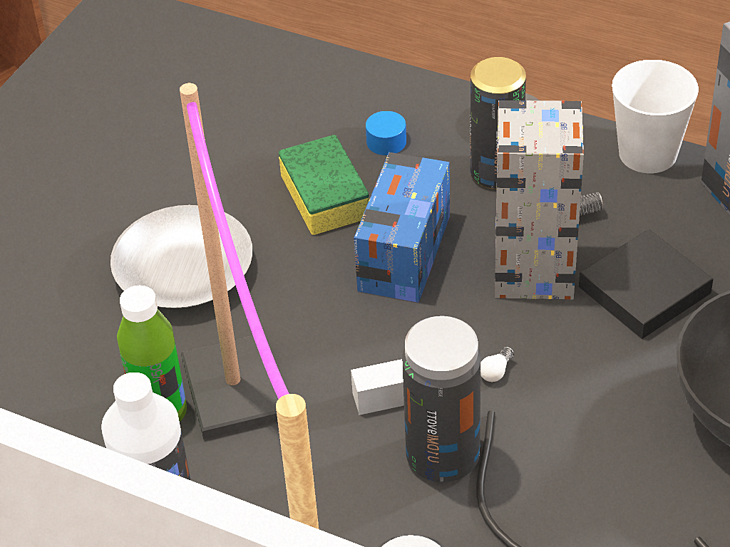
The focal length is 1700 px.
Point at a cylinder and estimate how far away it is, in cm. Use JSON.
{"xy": [386, 132], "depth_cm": 173.9}
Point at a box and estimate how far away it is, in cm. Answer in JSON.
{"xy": [403, 226], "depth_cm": 157.5}
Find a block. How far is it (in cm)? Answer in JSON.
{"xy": [378, 387], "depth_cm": 149.9}
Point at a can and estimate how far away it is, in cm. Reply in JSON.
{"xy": [484, 112], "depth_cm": 163.7}
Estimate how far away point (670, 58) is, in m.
3.226
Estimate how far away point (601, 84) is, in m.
3.182
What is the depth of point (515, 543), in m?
1.413
